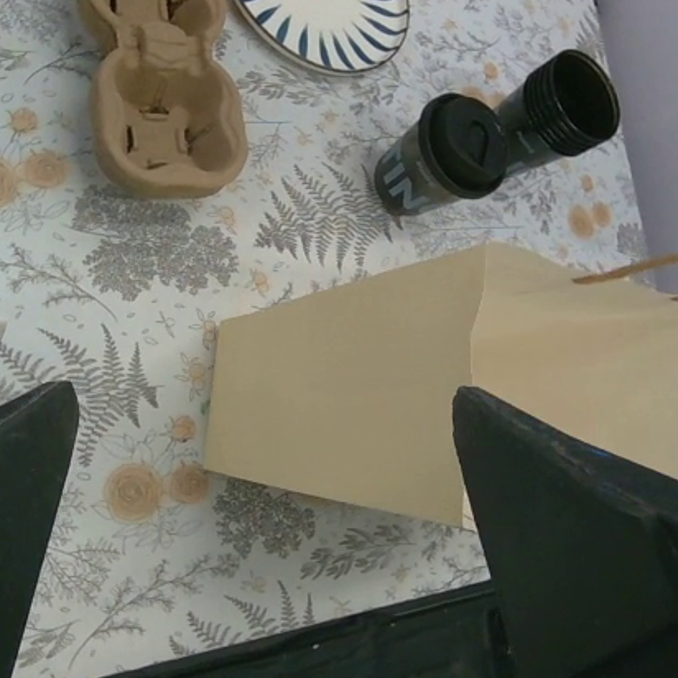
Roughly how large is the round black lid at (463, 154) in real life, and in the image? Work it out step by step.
Actual size ≈ 8.1 cm
Edges: (463, 96), (463, 196)
Size in pixels = 196 - 96 = 100 px
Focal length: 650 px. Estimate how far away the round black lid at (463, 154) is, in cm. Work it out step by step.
Depth = focal length * actual size / size in pixels = 650 * 8.1 / 100 = 52.6 cm
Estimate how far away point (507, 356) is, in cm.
25.9
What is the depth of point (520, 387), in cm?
26.0
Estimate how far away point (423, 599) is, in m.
0.53
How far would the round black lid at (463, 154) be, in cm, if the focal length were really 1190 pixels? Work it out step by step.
Depth = focal length * actual size / size in pixels = 1190 * 8.1 / 100 = 96.4 cm
